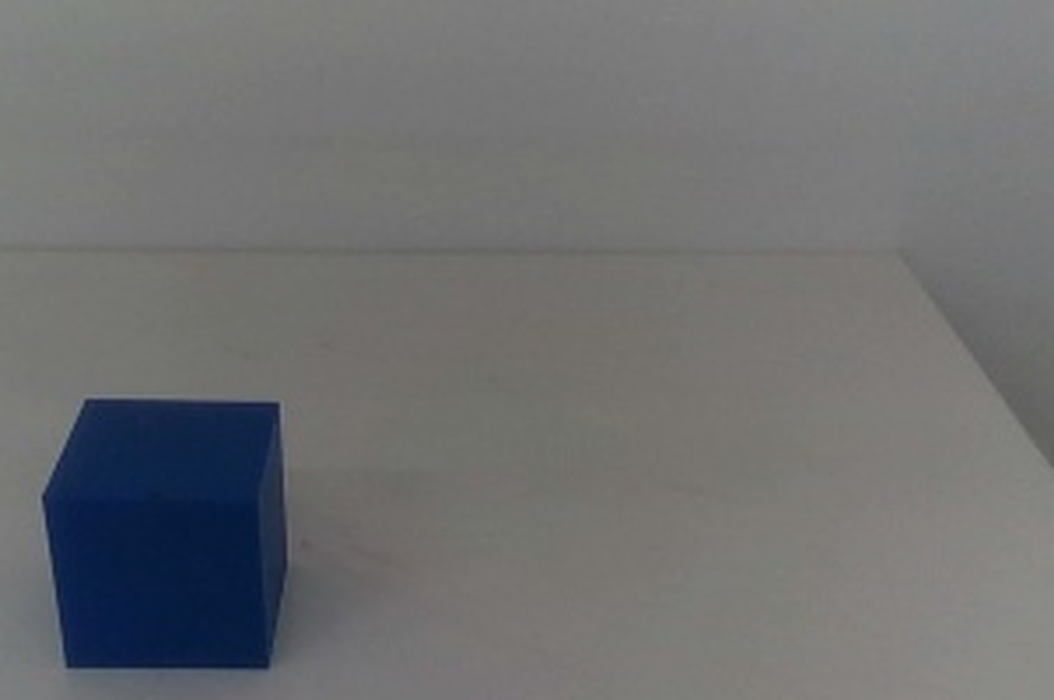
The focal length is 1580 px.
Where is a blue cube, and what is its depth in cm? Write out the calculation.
Position in the image: (162, 498)
Edge pixels: (164, 400), (164, 666)
Size in pixels = 666 − 400 = 266 px
Real size ≈ 7.0 cm
Depth = focal length × real size ÷ size in pixels = 1580 × 7.0 ÷ 266 = 41.6 cm
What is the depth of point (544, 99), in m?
0.64
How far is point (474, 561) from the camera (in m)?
0.46
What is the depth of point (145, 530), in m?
0.38
